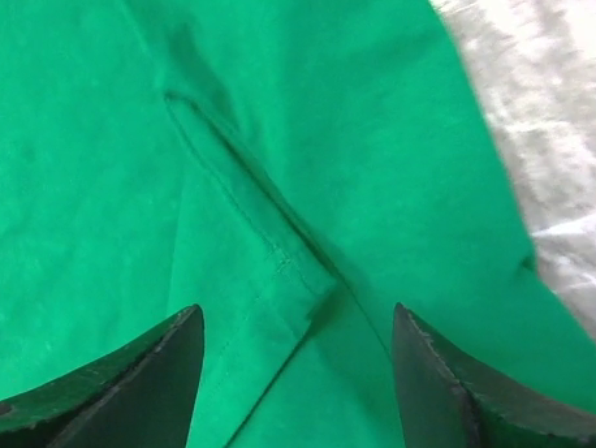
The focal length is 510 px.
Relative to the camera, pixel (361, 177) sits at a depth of six inches.
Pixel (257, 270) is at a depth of seven inches.
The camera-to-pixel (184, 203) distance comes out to seven inches.
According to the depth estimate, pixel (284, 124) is seven inches from the camera.
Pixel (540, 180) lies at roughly six inches from the camera.
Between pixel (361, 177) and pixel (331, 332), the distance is two inches.
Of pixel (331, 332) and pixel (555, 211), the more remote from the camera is pixel (331, 332).
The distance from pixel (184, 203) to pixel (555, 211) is five inches.
